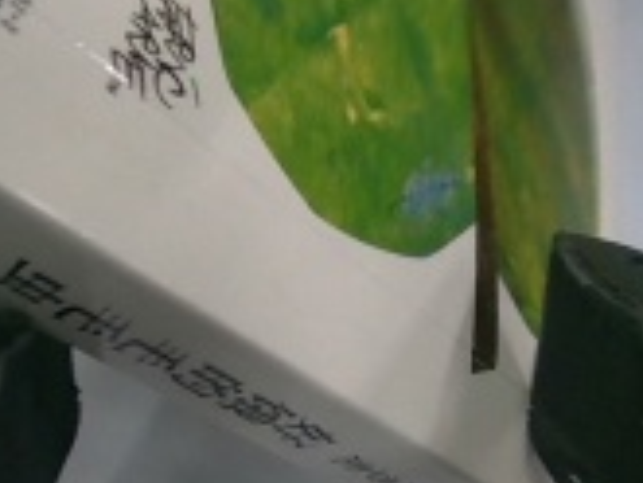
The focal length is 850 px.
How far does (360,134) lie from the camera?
0.10 metres

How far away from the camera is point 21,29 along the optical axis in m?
0.07

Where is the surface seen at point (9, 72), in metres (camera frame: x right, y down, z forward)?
(-0.025, -0.014, 0.068)

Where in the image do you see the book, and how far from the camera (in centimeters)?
(72,134), 7.0 centimeters

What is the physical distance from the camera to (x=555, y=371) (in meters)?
0.10

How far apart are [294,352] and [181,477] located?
5.4 cm

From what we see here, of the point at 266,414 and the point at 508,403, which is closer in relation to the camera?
the point at 266,414

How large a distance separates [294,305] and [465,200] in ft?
0.13

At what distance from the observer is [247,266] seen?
80 millimetres

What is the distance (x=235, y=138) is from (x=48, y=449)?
0.122ft

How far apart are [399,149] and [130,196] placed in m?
0.04

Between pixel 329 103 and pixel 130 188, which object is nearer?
pixel 130 188

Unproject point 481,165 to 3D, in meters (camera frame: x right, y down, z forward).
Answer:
(0.022, -0.010, 0.119)

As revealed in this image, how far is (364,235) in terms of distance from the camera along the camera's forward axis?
3.73 inches

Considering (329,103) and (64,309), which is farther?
(329,103)

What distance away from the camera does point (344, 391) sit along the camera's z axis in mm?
83

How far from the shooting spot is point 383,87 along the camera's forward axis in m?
0.10

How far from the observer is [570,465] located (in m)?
0.10
